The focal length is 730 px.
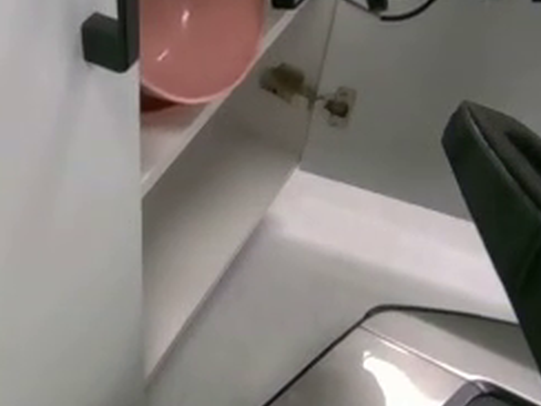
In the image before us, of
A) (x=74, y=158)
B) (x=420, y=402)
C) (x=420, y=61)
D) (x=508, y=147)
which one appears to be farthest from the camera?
(x=420, y=61)

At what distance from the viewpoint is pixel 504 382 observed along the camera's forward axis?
64.2 cm

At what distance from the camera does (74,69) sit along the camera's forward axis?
291 millimetres

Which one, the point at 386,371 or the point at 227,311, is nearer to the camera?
the point at 386,371

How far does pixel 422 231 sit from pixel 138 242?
61.2 centimetres

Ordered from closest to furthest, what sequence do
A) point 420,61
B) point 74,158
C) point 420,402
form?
1. point 74,158
2. point 420,402
3. point 420,61

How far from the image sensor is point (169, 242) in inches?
30.51

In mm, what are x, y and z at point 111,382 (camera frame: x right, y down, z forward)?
(-115, 130, 516)

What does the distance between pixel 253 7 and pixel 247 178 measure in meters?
0.338

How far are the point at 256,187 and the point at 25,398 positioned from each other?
493mm

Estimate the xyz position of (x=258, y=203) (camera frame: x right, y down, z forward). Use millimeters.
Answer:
(-18, 0, 833)

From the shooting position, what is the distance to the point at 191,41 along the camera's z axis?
52.9 centimetres

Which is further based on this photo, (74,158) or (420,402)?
(420,402)

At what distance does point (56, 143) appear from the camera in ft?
0.991

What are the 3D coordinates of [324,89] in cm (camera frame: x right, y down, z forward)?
(5.4, -12.1, 79.5)

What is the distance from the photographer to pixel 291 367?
84.6 cm

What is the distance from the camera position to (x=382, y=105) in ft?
2.594

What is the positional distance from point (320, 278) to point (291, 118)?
0.213m

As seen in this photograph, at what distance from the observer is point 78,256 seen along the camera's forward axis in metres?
0.371

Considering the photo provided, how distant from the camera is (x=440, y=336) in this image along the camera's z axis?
651 mm

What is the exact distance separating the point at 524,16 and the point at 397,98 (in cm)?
14.4

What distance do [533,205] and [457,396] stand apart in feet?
1.752
